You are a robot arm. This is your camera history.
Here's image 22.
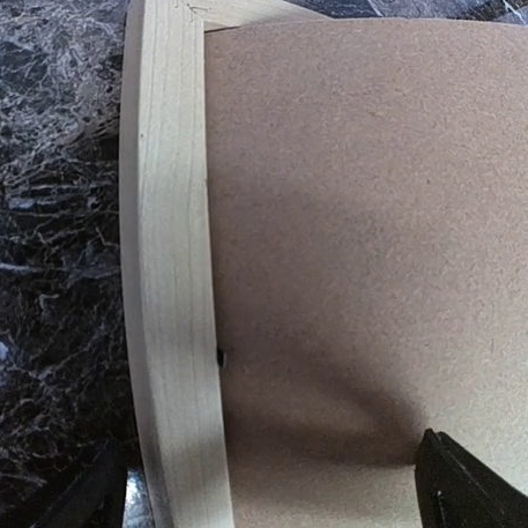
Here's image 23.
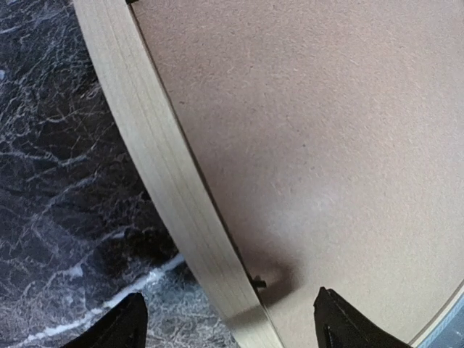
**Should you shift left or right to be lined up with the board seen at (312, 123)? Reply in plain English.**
Right, judging by the image.

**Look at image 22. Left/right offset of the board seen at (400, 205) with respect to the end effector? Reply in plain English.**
Something like 3.3 cm right.

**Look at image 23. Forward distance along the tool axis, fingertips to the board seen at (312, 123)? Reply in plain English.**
That'd be 3.3 cm.

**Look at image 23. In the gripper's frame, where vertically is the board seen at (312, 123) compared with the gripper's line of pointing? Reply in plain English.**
I'd say 6.7 cm up.

